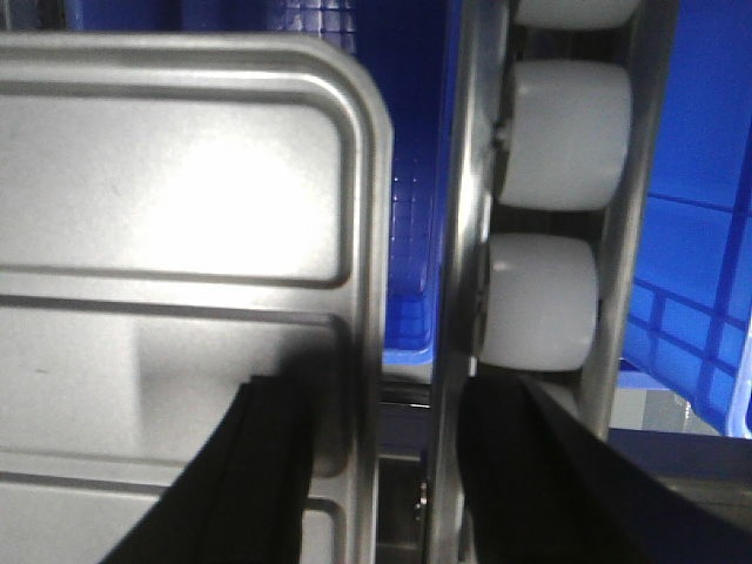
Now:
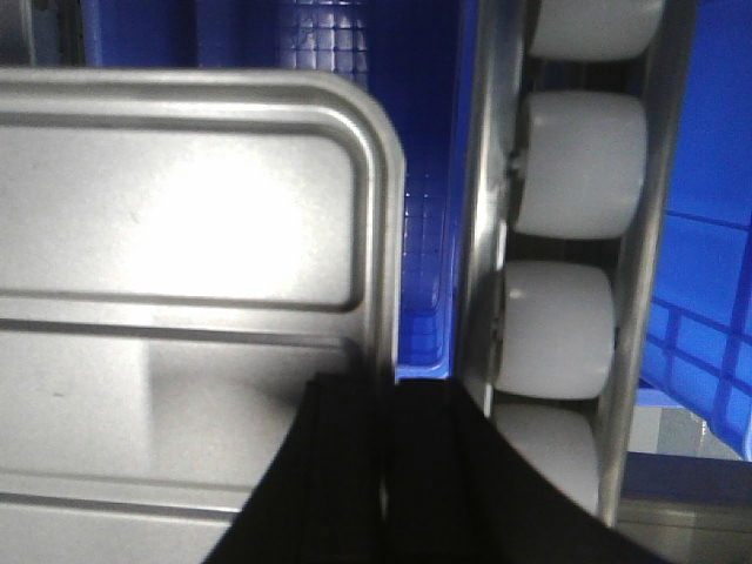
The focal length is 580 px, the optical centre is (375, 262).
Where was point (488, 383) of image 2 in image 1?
[472, 356]
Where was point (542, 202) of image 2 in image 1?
[527, 173]
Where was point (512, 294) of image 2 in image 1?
[497, 266]
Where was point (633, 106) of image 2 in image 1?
[619, 75]
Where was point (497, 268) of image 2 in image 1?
[482, 240]
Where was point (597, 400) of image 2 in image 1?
[580, 371]
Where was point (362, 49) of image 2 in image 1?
[350, 31]
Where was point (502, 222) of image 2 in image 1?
[487, 194]
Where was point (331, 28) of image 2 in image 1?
[319, 9]
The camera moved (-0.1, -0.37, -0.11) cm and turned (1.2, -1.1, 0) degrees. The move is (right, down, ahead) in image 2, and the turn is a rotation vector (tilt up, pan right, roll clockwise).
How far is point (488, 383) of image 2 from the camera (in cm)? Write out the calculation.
In image 1: (472, 356)
Lens distortion: small
Corrected for the turn = (472, 356) rotated by (-1.2, 1.1, 0) degrees = (484, 369)
Disparity in y = 369 - 383 = -14 px
Pixels from centre = 369 - 262 = 107 px
Depth = (focal length · move down - pixels from centre · move ahead) / disparity = (580 · (-0.37) - 107 · (-0.11)) / (-14) = (-214.6 - (-11.77)) / (-14) = -202.83 / (-14) = 14.5 cm
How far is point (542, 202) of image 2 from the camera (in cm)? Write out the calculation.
In image 1: (527, 173)
Lens distortion: small
Corrected for the turn = (527, 173) rotated by (-1.2, 1.1, 0) degrees = (538, 185)
Disparity in y = 185 - 202 = -17 px
Pixels from centre = 185 - 262 = -77 px
Depth = (focal length · move down - pixels from centre · move ahead) / disparity = (580 · (-0.37) - (-77) · (-0.11)) / (-17) = (-214.6 - 8.47) / (-17) = -223.07 / (-17) = 13.1 cm
